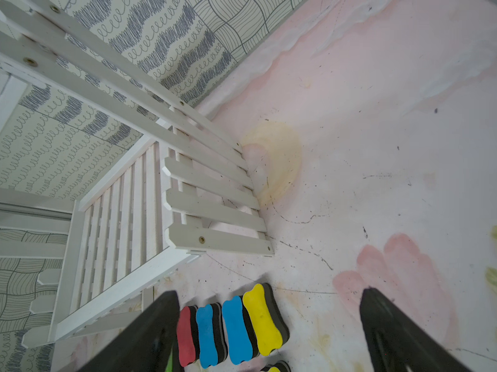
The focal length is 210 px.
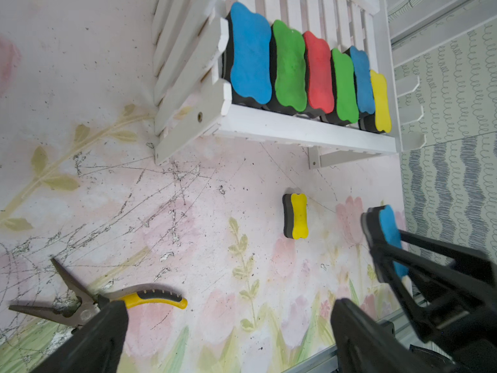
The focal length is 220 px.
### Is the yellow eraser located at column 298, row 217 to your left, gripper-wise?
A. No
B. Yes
A. No

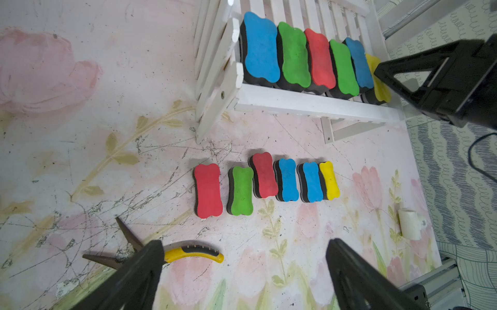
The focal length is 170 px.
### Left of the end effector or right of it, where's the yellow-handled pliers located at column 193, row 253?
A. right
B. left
B. left

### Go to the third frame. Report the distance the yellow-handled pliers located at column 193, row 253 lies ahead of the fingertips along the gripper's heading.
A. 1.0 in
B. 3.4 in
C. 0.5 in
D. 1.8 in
B. 3.4 in

